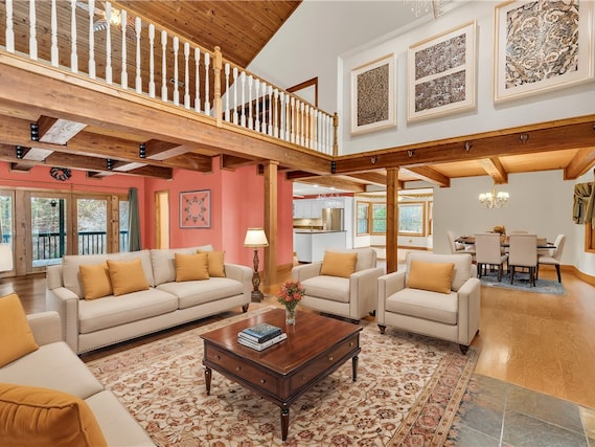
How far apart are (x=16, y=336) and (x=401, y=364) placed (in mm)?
2796

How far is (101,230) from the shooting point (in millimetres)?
7607

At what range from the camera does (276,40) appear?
6.42m

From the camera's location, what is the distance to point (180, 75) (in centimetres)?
632

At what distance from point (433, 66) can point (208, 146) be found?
3.70 meters

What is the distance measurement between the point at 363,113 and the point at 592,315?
4.47m

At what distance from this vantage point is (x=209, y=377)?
219 cm

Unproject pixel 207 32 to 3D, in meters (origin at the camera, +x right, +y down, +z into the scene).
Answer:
(-1.69, -3.57, 5.56)

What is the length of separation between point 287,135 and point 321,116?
3.79ft

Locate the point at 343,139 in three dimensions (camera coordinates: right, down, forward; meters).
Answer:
(0.90, -1.65, 5.88)

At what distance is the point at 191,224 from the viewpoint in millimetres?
6334

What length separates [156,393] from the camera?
86.7 inches

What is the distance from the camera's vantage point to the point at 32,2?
2295mm

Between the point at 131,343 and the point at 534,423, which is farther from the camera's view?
the point at 131,343

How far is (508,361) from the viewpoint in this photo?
271 cm

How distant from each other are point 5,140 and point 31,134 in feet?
0.90

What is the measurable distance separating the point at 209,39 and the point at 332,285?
521 centimetres

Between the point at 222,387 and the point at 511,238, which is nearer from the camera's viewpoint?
the point at 222,387

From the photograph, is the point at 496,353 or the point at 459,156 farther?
the point at 459,156

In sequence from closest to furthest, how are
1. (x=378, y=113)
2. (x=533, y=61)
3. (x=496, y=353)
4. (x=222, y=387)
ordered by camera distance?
(x=222, y=387) < (x=496, y=353) < (x=533, y=61) < (x=378, y=113)

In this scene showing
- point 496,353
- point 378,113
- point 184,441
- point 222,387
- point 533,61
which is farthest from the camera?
point 378,113

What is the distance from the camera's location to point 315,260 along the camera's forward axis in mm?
8101

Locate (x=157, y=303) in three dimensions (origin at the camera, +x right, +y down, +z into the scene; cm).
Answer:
(-145, 82, 306)
